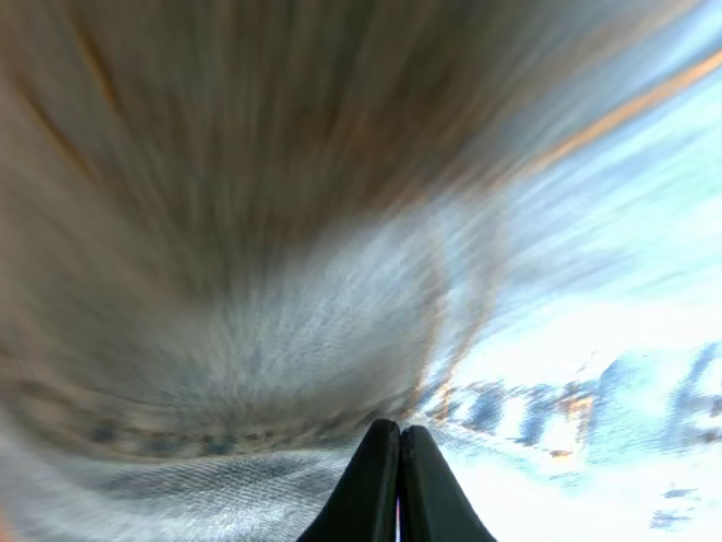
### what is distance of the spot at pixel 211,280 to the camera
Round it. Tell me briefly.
Measured from the camera, the spot at pixel 211,280 is 11cm away.

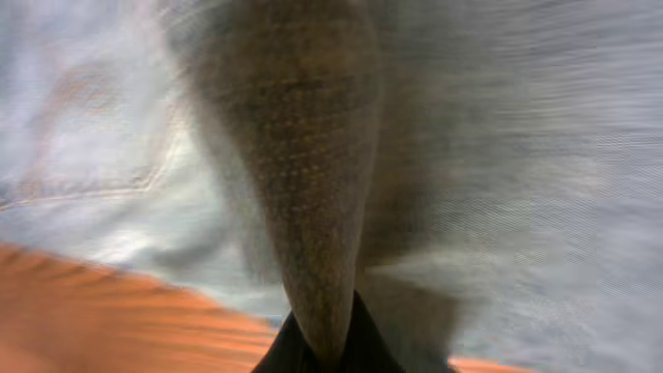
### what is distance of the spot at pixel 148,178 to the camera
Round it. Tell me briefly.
Measured from the camera, the spot at pixel 148,178 is 20cm away.

